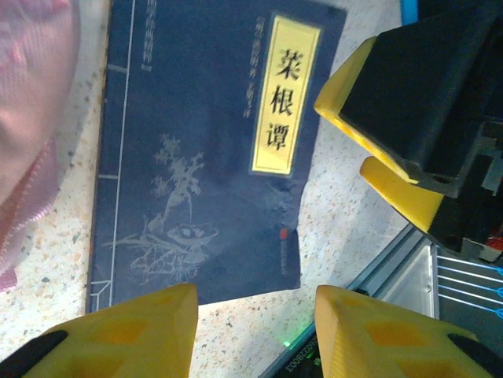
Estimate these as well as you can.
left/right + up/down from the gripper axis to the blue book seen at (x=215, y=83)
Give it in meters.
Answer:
Left 0.023 m / up 0.048 m
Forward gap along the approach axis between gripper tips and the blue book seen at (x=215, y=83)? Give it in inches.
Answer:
4.2 in
